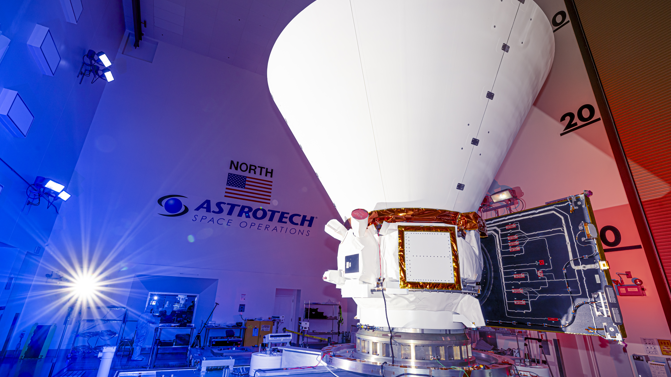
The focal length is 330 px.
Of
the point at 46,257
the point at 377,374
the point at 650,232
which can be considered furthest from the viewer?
the point at 46,257

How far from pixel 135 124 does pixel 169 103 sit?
1.04 meters

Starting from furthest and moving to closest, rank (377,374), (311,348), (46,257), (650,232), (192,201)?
(192,201)
(46,257)
(650,232)
(311,348)
(377,374)

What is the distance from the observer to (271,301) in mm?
9211

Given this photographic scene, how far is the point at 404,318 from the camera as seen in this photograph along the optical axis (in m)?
2.35

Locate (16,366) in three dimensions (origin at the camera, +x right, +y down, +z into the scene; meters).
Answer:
(-5.10, 2.85, 5.33)

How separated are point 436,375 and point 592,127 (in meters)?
4.79

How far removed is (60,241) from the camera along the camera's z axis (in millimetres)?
7114

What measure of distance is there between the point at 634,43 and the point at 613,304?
14.6 feet

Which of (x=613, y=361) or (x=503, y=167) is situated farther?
(x=503, y=167)

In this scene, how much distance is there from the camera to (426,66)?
7.80 feet

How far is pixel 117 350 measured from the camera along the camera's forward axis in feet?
23.9

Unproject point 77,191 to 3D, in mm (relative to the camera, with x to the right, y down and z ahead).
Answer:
(-5777, 64, 7367)

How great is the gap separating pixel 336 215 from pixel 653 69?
27.0 ft

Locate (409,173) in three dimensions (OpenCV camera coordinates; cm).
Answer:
(58, -12, 254)

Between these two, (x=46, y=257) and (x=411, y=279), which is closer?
(x=411, y=279)

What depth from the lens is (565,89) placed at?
5.33 meters

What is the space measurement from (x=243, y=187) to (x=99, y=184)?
3369 mm

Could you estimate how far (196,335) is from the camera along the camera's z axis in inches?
320

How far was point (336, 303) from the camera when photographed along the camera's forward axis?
10.2 m

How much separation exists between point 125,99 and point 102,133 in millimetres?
1080

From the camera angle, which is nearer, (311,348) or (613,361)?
(311,348)

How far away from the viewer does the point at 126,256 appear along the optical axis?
25.6ft
